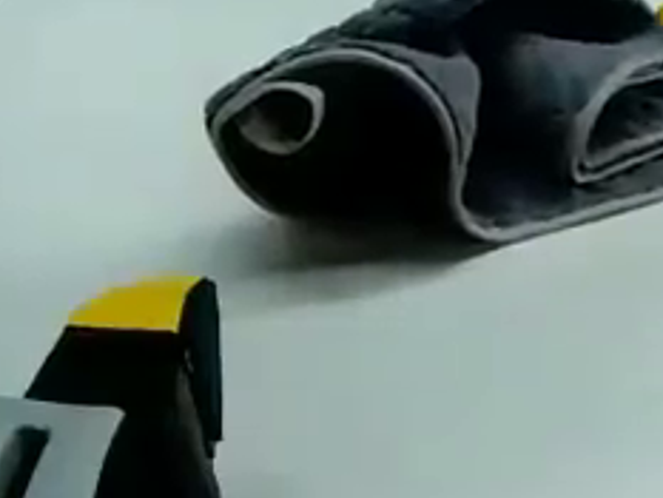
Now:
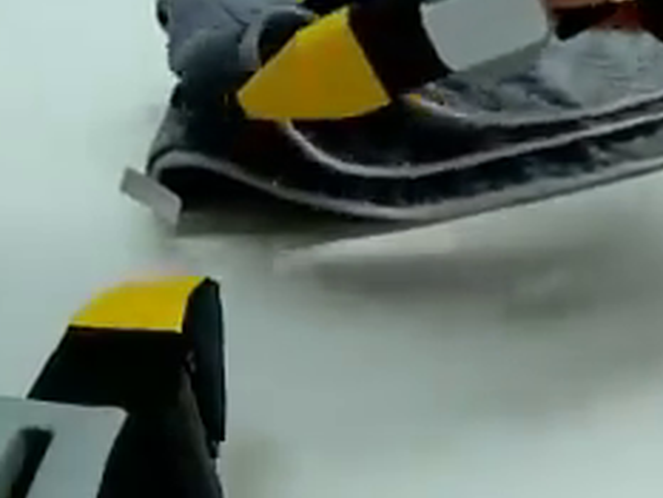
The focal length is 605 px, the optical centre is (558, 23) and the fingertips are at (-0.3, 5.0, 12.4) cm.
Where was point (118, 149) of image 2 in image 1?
[119, 185]
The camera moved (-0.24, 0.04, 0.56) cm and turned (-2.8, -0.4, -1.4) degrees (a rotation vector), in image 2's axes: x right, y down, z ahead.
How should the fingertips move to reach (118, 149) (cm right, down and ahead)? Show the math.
In image 1: (119, 185)
Lens distortion: too large to triangulate
Depth ≈ 22.7 cm
Right of the camera ≈ -21.0 cm
Down from the camera ≈ 6.0 cm
From the fingertips = (right, down, depth) - fingertips = (-21.0, 6.0, 22.7) - (-0.3, 5.0, 12.4) = (-20.7, 1.0, 10.3) cm
Is that point where the fingertips would close? no
